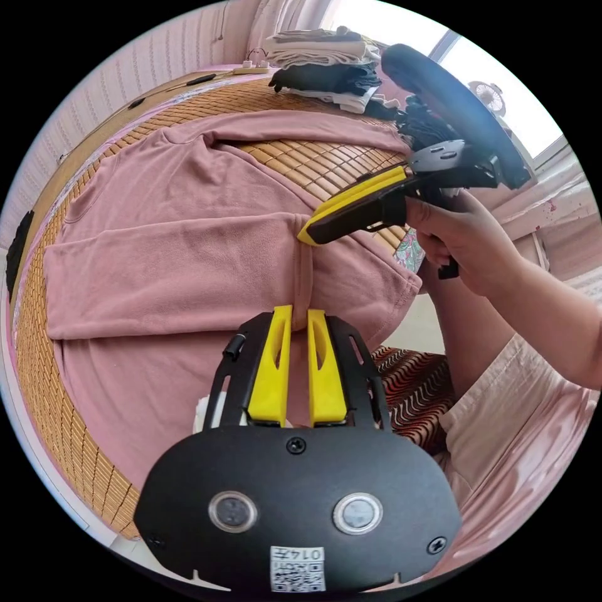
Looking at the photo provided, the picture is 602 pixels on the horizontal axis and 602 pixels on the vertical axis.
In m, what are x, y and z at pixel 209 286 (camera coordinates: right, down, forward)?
(-0.105, -0.023, 0.180)

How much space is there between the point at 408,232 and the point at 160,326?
1.371 feet

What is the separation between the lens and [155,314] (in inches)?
6.50

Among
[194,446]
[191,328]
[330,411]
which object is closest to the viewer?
[194,446]

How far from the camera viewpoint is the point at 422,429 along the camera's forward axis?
0.234m

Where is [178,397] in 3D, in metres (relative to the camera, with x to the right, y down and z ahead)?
(-0.160, 0.116, 0.176)

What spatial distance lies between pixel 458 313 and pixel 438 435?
0.251 m

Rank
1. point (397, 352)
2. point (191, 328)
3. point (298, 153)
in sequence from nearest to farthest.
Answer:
point (191, 328), point (298, 153), point (397, 352)

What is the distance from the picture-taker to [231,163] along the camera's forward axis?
226 millimetres

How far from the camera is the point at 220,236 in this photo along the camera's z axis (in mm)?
190

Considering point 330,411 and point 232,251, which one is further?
point 232,251

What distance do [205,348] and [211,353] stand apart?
0.011m

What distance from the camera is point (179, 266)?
180mm

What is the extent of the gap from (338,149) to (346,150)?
22 mm

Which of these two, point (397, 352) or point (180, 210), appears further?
point (397, 352)

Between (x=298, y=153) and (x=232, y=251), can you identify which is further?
(x=298, y=153)

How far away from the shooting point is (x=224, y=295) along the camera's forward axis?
18.7 cm

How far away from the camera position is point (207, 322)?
18.1 cm

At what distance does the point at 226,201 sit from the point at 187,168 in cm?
12.6

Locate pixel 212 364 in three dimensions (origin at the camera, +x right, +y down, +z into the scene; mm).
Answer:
(-110, 69, 193)

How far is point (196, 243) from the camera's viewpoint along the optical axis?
186mm

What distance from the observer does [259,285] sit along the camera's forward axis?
7.59 inches

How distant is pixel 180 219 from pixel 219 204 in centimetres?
6.4
